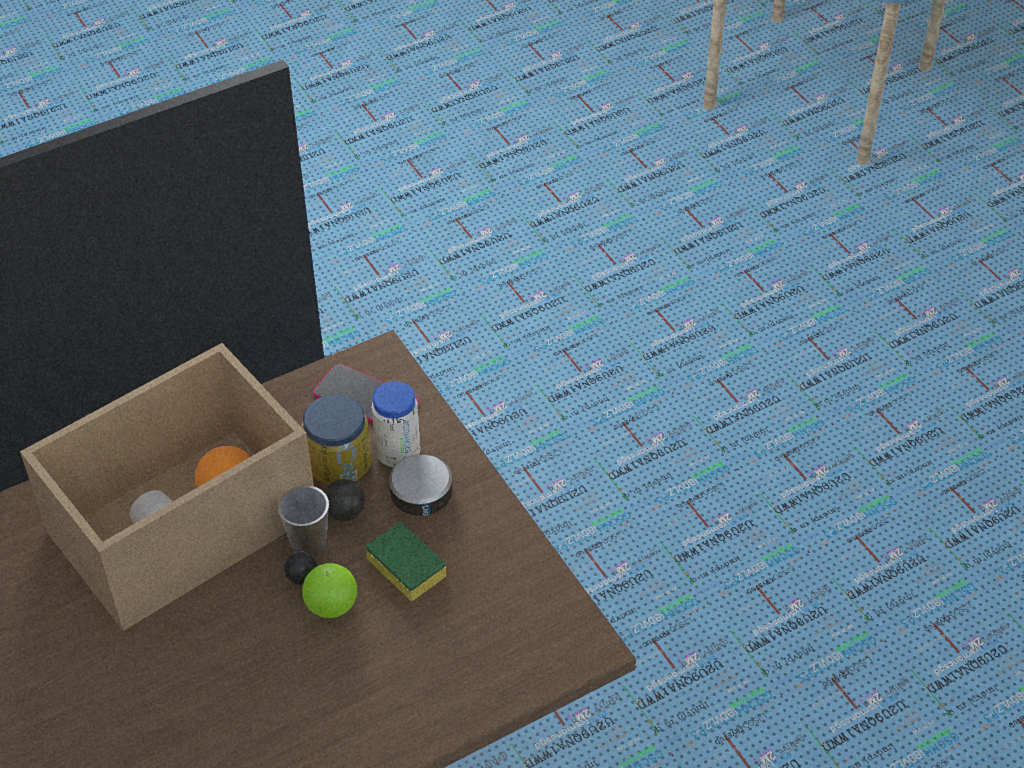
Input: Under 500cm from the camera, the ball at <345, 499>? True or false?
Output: True
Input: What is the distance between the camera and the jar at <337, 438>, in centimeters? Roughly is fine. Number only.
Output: 231
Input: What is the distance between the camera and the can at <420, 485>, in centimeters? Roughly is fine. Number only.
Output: 234
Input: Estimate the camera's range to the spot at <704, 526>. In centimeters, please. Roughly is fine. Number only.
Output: 323
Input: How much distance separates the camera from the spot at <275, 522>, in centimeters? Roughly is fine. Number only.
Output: 230
